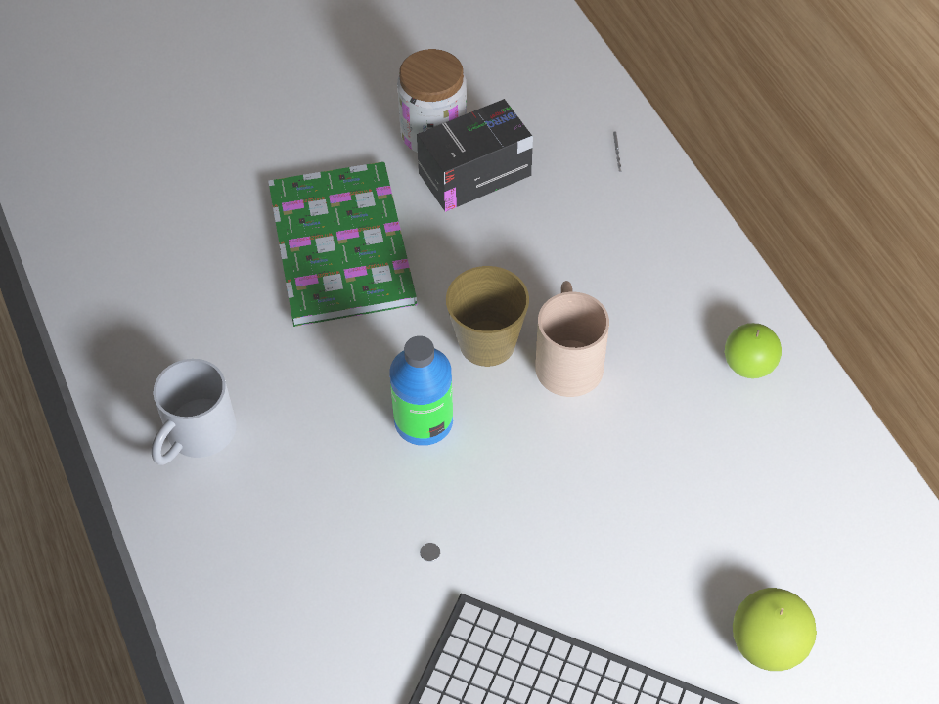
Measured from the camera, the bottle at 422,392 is 4.8 feet away.
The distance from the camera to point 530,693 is 4.5 feet.
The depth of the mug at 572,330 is 5.3 feet.
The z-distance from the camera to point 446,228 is 5.6 feet.
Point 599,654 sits 4.6 feet from the camera.
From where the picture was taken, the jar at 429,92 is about 5.6 feet away.
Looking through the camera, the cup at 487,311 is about 5.3 feet away.
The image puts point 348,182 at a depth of 5.7 feet.
